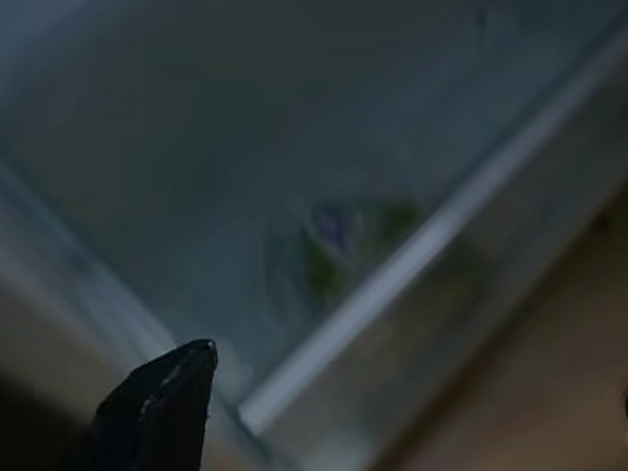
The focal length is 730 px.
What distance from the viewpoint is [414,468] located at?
613mm

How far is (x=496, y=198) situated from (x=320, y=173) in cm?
19.7

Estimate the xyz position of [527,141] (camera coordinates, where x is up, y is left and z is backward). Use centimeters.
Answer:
(5.2, -11.9, -39.5)

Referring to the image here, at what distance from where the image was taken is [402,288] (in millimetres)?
401

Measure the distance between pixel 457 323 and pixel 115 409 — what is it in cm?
46.9

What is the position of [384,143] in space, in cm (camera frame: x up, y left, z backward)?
(7.5, -5.9, -59.5)

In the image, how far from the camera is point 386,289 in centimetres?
39.6

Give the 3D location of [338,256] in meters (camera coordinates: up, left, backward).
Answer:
(-0.016, -0.019, -0.546)

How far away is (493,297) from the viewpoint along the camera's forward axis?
566 mm

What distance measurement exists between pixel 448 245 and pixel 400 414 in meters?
0.191

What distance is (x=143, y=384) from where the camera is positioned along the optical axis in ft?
0.307

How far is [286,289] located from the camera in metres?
0.541

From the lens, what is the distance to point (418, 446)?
62.1cm

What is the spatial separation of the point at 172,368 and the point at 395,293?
1.007ft

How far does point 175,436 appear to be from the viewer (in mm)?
94

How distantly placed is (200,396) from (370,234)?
0.451 metres

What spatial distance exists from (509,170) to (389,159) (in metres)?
0.195

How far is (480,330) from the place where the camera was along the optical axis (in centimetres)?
57.6
